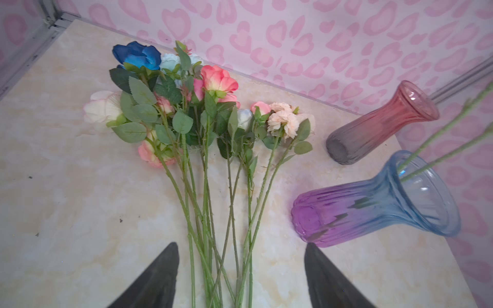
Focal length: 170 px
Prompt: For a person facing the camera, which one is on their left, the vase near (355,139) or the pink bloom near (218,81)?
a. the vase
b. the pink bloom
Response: a

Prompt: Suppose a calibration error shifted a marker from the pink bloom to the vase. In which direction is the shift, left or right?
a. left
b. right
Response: b

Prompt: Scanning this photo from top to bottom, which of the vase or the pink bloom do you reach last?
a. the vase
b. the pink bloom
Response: a

